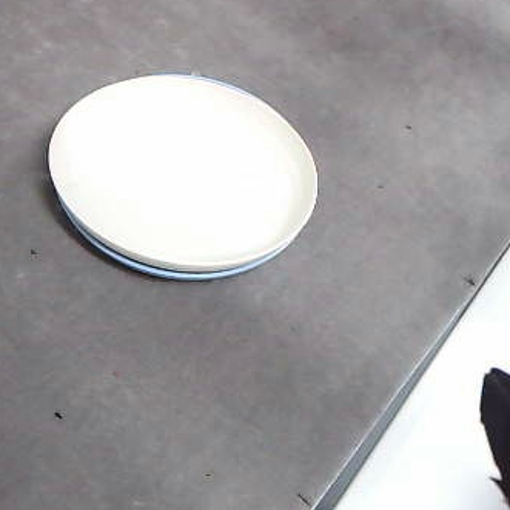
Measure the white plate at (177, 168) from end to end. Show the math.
Physical span ≈ 20.2 cm
Endpoints: (51, 174), (315, 174)
Apparent span = 315 - 51 = 264 px
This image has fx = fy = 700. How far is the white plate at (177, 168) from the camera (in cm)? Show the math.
Depth = focal length × physical span / apparent span = 700 × 20.2 / 264 = 53.6 cm
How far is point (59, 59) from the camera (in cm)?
61.6
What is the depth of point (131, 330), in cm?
47.4
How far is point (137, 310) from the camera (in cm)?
48.3
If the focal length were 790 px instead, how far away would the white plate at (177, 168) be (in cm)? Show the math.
Depth = focal length × physical span / apparent span = 790 × 20.2 / 264 = 60.4 cm
